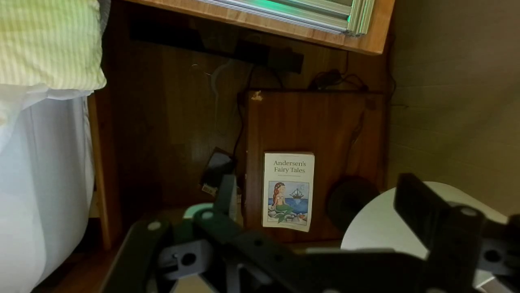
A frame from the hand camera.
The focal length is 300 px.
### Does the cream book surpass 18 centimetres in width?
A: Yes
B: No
B

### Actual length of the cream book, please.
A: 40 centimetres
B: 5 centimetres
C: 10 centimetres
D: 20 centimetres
D

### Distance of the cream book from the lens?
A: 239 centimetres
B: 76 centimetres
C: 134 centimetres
B

